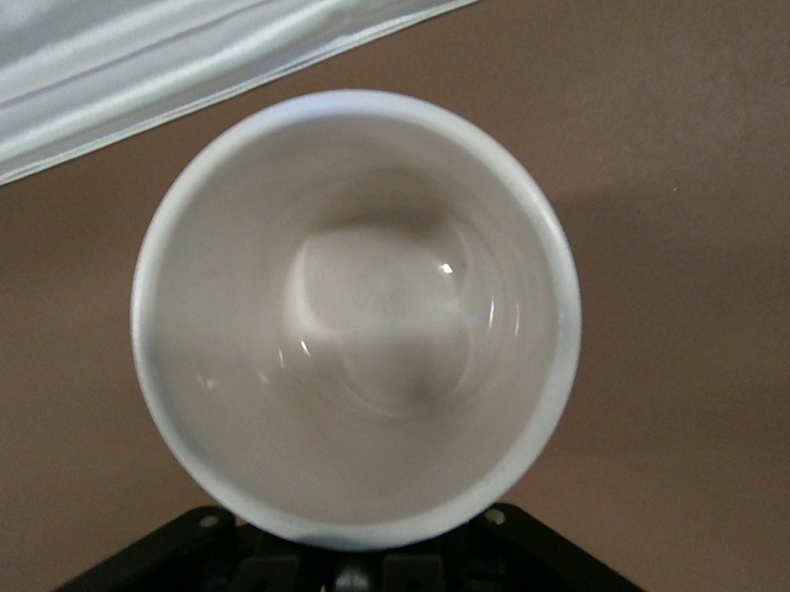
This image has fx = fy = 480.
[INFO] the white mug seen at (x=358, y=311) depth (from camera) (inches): 8
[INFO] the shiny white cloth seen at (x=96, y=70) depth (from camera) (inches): 10
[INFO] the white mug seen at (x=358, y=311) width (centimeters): 10
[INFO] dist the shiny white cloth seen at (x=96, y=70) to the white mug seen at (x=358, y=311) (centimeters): 20
